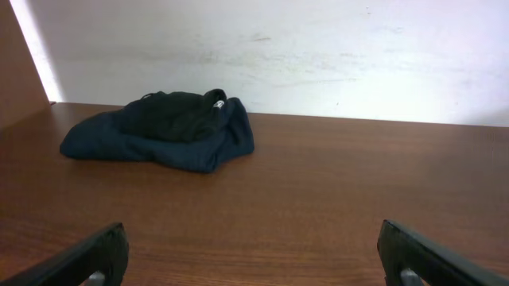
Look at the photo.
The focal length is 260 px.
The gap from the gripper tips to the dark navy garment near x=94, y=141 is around 40.9 centimeters.
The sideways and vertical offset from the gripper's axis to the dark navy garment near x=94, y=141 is 25.8 centimeters to the left and 10.6 centimeters down.
